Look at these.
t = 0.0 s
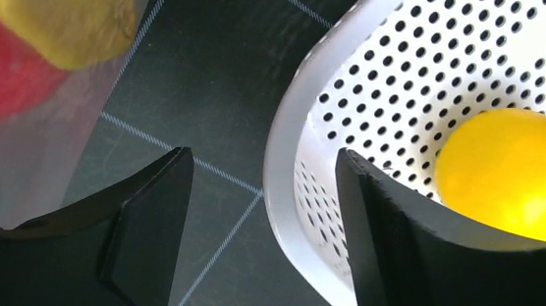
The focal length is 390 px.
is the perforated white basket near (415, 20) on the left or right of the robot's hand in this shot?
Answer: right
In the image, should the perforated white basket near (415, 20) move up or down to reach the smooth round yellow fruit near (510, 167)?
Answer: down
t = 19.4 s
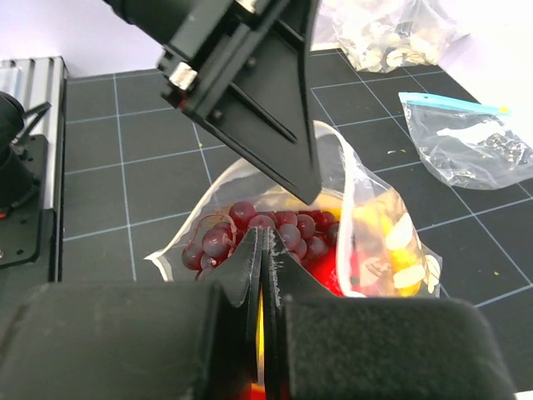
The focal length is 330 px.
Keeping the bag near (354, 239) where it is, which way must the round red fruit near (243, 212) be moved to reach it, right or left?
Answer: right
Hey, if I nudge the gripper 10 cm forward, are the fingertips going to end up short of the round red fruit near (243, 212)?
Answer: no
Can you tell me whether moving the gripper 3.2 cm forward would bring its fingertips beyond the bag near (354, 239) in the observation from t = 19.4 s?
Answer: yes
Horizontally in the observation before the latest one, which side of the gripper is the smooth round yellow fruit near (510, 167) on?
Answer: right
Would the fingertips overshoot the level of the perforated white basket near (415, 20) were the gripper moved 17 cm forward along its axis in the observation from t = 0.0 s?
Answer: yes
